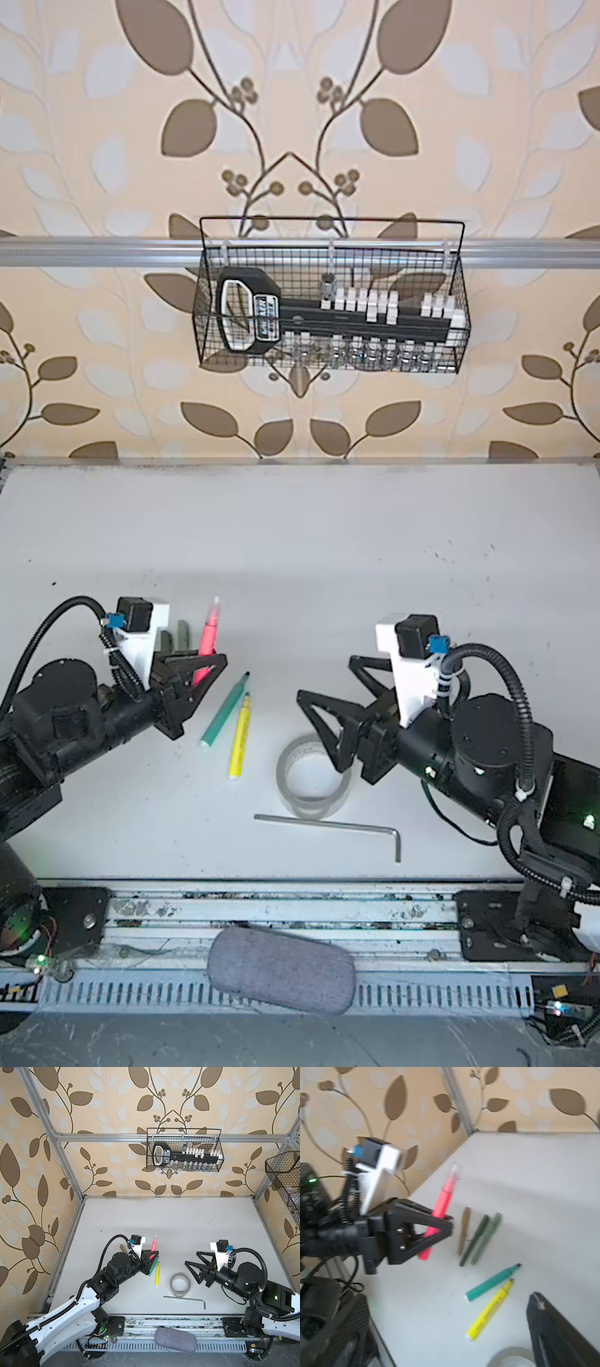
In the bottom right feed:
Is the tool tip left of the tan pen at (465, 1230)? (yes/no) Yes
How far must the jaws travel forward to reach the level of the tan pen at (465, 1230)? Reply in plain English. In the pointing direction, the distance still to close between the jaws and the tan pen at (465, 1230) is 0.35m.
